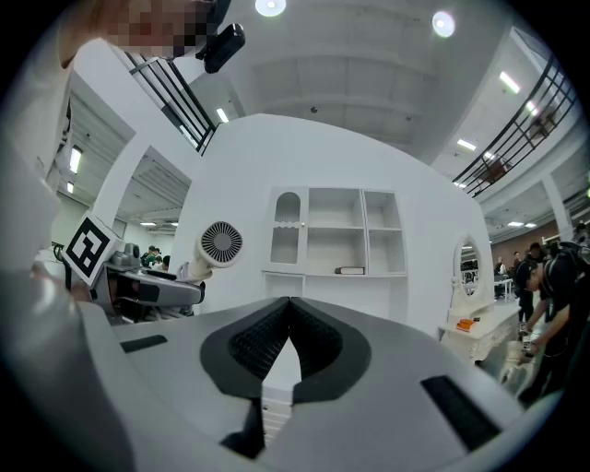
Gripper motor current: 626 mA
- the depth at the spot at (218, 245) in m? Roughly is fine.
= 0.2
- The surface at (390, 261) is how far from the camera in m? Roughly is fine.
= 1.0
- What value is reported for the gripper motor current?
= The reported gripper motor current is 626 mA.
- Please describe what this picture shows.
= A fisheye view over a grey gripper with black jaws shows a large indoor space with white shelving, a round fan, a dressing table with a mirror, and several people.
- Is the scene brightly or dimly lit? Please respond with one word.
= Brightly
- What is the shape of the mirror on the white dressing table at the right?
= Oval with an arched top
